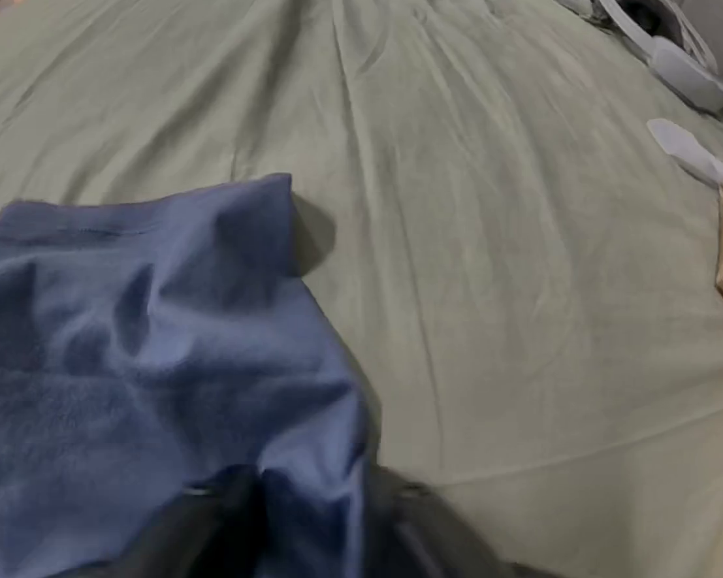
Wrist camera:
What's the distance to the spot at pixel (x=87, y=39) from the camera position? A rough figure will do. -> Estimated at 23 cm.
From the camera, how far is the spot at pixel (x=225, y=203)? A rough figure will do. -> Roughly 13 cm.
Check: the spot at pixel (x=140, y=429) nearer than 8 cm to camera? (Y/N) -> N
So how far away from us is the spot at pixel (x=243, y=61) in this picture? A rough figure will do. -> Looks like 21 cm.
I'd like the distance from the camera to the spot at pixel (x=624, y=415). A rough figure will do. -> 13 cm.
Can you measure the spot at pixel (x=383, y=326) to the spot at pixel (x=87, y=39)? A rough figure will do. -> About 37 cm.
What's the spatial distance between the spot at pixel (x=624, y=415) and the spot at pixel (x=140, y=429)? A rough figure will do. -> approx 19 cm
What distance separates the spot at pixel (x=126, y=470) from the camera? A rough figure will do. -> That's 10 cm.
